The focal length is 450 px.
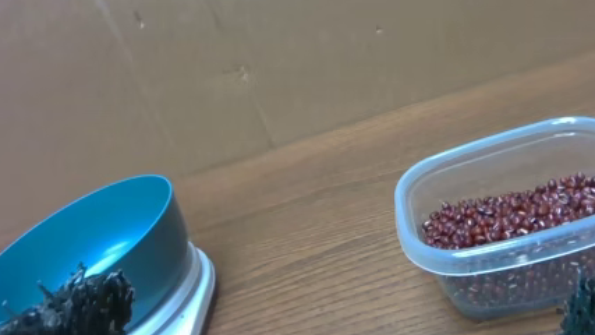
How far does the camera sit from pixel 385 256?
38.1 cm

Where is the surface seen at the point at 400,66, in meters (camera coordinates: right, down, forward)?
(0.138, -0.135, 0.586)

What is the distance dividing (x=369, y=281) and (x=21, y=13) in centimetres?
57.1

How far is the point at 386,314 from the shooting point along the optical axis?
1.080 feet

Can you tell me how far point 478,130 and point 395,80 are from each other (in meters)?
0.15

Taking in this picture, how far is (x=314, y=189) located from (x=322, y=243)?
0.334 ft

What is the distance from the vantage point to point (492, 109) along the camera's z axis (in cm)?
51.1

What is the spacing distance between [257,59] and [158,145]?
20.2 cm

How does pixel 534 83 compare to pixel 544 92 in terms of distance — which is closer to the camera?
pixel 544 92

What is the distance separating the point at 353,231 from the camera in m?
0.43

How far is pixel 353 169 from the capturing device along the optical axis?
52.3 cm

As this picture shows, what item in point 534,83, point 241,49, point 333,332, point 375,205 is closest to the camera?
point 333,332

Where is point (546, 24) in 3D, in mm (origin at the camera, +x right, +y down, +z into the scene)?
(320, -183, 535)

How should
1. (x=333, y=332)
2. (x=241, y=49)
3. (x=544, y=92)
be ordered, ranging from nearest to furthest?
(x=333, y=332) → (x=544, y=92) → (x=241, y=49)

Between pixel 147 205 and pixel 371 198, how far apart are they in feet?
0.71

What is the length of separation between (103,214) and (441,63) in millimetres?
432

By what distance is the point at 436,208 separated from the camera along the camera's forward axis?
1.125ft

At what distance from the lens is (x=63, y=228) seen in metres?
0.46

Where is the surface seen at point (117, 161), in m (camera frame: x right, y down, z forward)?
(-0.264, -0.011, 0.709)

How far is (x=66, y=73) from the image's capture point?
0.65 metres

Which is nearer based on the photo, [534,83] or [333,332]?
[333,332]

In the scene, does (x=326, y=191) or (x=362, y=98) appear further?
(x=362, y=98)

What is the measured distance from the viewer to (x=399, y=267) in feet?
1.19
